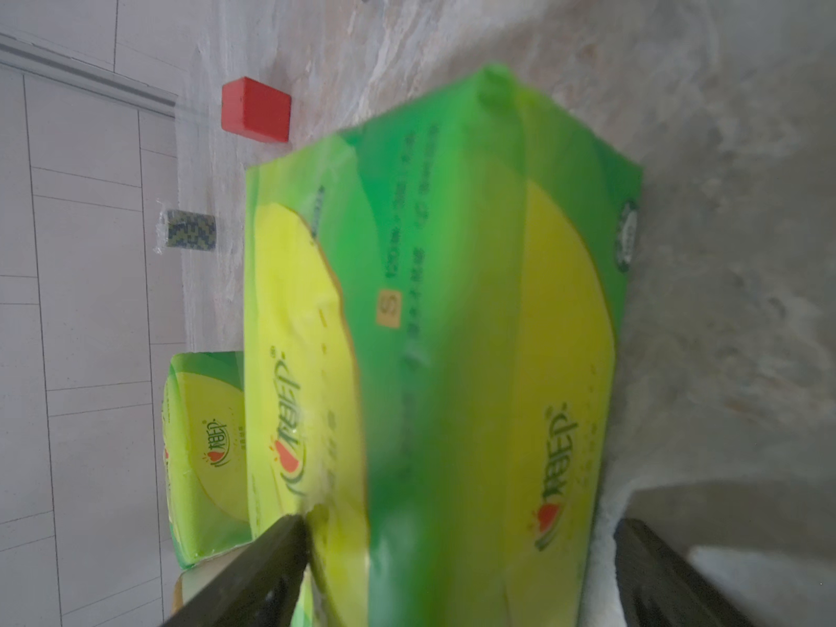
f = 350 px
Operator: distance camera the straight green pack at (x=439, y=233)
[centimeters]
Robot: 5.9 cm
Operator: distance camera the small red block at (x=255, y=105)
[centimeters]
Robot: 23.8 cm
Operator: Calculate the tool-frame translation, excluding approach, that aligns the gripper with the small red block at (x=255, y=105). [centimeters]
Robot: 13.9 cm to the left and 10.9 cm up
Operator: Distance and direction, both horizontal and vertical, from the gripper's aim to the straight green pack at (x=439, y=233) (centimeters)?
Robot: 0.4 cm to the left and 7.5 cm up
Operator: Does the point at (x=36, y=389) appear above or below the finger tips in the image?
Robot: above
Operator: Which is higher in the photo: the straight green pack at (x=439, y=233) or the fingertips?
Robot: the straight green pack at (x=439, y=233)
